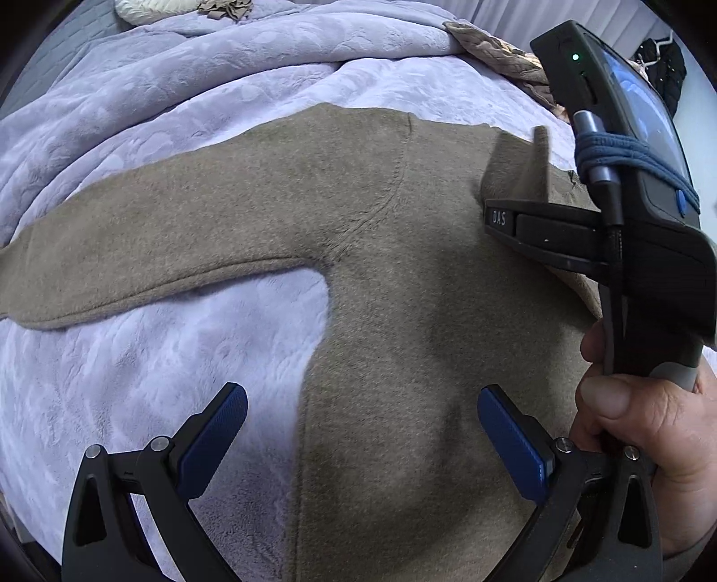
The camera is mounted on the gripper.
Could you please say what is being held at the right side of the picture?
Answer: It is a black handheld gripper-like device with a screen and a blue band wrapped around it.
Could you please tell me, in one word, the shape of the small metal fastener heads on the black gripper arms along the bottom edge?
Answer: Round
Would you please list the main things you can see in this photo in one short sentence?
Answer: I can see a brown long-sleeved garment, a pale lilac blanket, a hand holding a black device, two gripper fingers with blue pads, and a curtain in the background.
For this image, determine the depth of the lavender bedspread near (x=157, y=358). No need to be exact. Answer in a sentence.
Answer: Relative to the camera, the lavender bedspread near (x=157, y=358) sits at a depth of 12 cm.
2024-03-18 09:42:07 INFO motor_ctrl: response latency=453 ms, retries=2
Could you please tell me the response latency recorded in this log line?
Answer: It was 453 ms.
